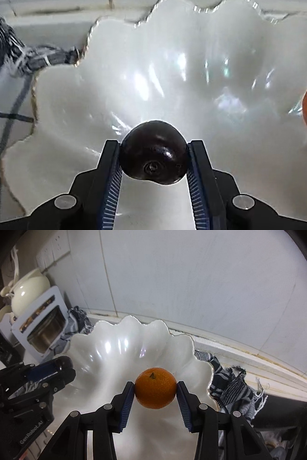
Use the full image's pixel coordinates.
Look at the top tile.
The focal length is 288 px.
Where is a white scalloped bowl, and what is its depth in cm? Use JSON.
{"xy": [204, 57], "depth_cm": 24.4}
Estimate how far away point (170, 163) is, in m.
0.108
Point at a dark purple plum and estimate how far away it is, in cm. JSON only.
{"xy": [155, 153], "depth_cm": 10.8}
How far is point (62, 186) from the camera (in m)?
0.164
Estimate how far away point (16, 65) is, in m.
0.254
